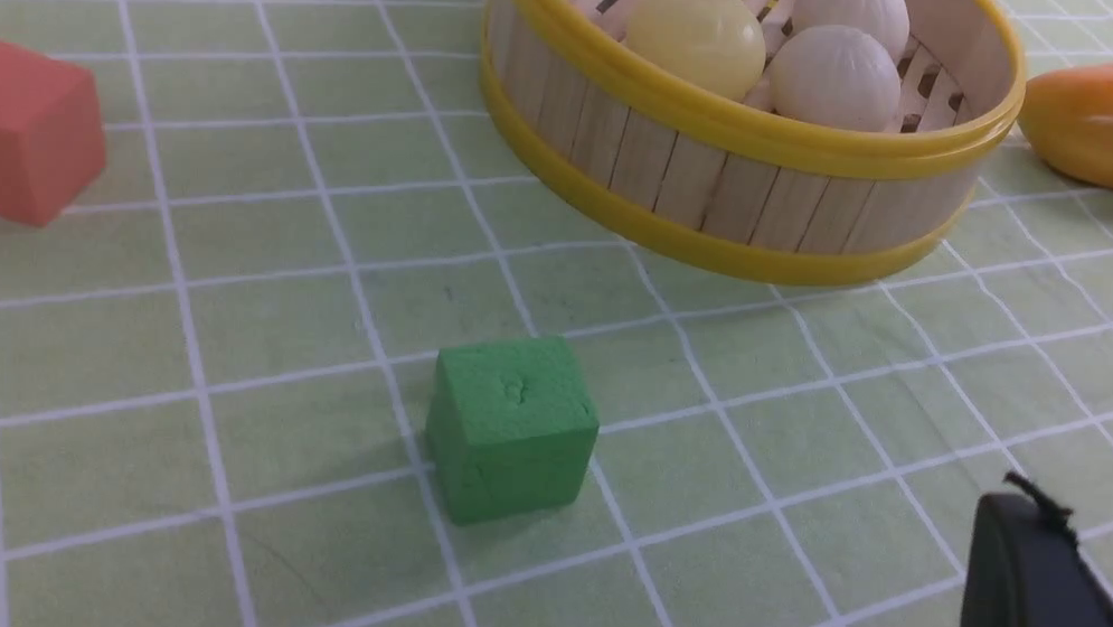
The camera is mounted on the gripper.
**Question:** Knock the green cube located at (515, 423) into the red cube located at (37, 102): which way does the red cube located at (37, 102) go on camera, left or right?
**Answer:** left

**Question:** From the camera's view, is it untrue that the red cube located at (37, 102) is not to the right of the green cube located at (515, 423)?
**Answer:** no

